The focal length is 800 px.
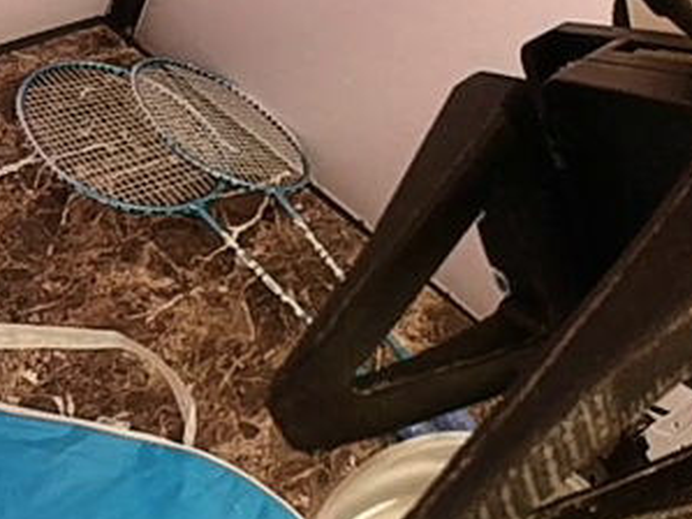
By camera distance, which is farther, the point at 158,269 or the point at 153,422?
the point at 158,269

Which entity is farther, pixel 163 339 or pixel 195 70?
pixel 195 70

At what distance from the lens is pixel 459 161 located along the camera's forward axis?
0.479 feet

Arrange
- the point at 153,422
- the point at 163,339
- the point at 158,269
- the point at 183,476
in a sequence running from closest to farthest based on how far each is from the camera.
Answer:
the point at 183,476, the point at 153,422, the point at 163,339, the point at 158,269

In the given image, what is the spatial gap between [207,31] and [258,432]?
0.53 meters

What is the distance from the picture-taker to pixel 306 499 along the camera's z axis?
1.883 ft

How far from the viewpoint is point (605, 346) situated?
0.10 metres

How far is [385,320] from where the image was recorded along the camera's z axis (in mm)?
146

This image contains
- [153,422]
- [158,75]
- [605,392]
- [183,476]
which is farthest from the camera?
[158,75]

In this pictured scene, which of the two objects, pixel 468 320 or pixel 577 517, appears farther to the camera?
pixel 468 320

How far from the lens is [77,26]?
0.88m

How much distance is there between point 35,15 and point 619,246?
82.7 cm

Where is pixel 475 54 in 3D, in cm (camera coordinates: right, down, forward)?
(12.9, -20.5, 77.1)

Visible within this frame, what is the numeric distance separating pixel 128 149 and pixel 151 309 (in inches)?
7.68

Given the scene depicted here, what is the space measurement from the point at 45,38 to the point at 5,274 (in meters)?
0.36

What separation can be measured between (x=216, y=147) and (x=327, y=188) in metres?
0.16

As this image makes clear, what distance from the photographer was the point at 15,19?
0.80m

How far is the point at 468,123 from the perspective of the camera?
15.1cm

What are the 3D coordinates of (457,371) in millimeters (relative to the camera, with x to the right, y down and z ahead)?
(22, 23, 158)

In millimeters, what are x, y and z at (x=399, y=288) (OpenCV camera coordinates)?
(10, 5, 145)

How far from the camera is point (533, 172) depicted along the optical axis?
15.5 centimetres

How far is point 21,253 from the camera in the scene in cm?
60.8

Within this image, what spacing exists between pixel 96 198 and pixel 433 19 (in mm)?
375
